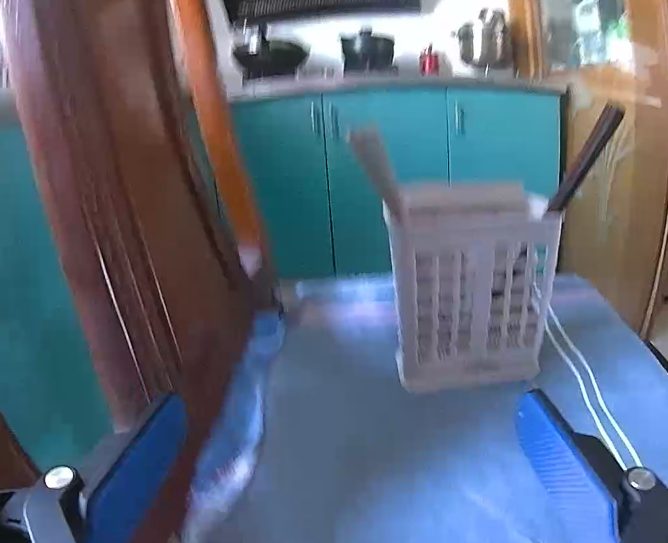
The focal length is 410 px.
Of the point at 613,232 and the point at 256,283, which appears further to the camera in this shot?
the point at 613,232

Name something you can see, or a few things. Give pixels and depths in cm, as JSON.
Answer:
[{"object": "blue striped cloth", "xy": [399, 514], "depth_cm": 20.8}, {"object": "white slotted utensil basket", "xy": [476, 303], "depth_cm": 28.3}]

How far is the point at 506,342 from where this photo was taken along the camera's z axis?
0.968ft

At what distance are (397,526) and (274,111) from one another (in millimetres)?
1104

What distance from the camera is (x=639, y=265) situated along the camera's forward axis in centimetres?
69.4

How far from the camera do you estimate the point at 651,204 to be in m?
0.633

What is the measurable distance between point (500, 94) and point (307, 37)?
76.5 centimetres

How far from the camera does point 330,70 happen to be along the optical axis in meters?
1.359

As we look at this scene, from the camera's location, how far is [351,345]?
36.3 centimetres

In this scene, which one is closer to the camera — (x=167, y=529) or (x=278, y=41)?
(x=167, y=529)

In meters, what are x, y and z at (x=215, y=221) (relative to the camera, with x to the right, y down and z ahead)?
(-0.086, -0.036, 0.282)

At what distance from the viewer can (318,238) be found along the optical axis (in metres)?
1.241

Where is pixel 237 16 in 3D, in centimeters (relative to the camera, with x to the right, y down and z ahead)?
(-37.8, -98.0, 128.4)

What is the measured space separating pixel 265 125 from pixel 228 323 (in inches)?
37.48

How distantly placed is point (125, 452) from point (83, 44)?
0.202 m

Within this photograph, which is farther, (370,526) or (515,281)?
(515,281)

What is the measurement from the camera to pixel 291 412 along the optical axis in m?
0.289

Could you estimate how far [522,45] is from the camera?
1.173 metres
